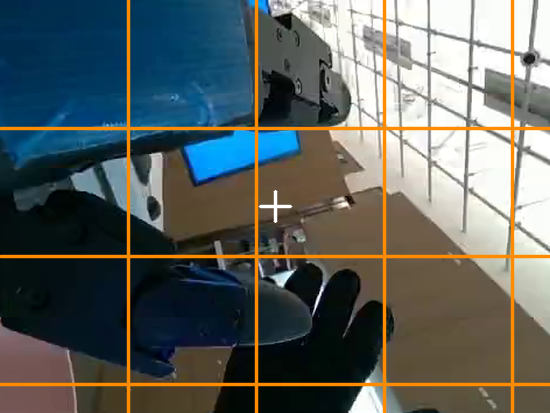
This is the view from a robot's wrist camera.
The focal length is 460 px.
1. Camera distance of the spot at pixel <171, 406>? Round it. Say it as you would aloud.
two hundred thirty-three centimetres
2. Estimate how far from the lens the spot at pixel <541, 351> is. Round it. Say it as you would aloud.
two hundred twenty-four centimetres
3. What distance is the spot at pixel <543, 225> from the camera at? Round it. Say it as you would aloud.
three hundred fifteen centimetres
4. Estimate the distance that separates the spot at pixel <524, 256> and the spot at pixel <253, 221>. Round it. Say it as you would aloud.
two hundred ten centimetres
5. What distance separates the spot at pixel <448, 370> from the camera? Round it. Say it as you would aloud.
two hundred twenty-six centimetres
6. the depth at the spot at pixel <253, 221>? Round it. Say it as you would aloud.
three hundred ninety-seven centimetres
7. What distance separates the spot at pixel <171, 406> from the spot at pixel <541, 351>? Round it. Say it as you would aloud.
one hundred eighty-six centimetres
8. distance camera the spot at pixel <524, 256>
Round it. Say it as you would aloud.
three hundred twenty-nine centimetres
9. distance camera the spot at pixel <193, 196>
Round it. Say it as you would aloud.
three hundred ninety-four centimetres
